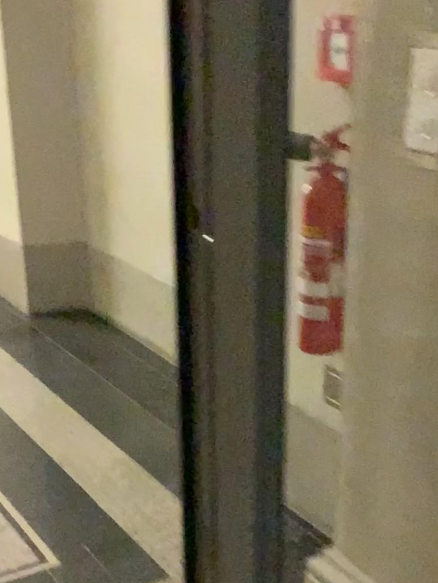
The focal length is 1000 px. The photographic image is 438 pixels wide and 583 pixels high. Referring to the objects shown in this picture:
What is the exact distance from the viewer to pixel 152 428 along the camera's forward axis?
3205 mm

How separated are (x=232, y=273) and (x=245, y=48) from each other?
0.22 metres

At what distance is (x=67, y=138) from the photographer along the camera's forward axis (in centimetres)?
420

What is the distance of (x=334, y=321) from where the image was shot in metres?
2.27

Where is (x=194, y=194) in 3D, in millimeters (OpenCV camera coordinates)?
(-27, -107, 1120)

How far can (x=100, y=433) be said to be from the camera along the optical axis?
316 cm

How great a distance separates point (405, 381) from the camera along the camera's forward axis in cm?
166

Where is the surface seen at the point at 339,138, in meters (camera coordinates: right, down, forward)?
(0.26, -0.33, 2.21)

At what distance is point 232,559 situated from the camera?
3.69 feet

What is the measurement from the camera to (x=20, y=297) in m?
4.49

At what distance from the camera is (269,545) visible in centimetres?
103

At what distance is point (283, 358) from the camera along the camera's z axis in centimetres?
96

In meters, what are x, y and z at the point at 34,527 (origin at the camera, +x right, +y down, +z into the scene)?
(-0.49, 0.62, 2.60)
